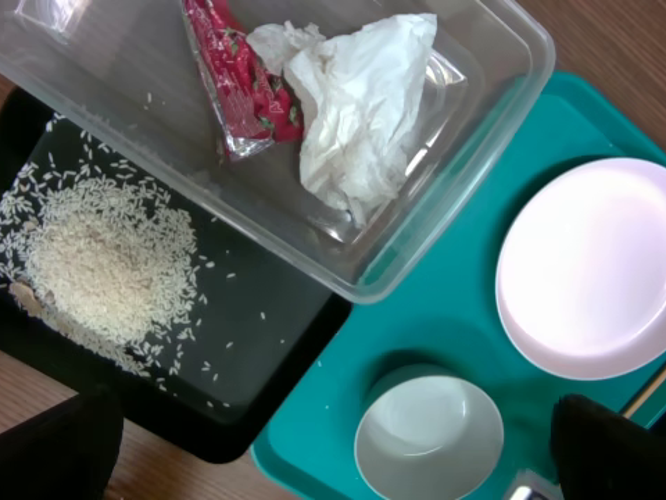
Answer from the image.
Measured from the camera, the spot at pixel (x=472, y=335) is 0.391 metres away.
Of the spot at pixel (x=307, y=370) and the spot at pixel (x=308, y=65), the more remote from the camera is the spot at pixel (x=307, y=370).
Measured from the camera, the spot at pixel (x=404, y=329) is 0.385 metres away.
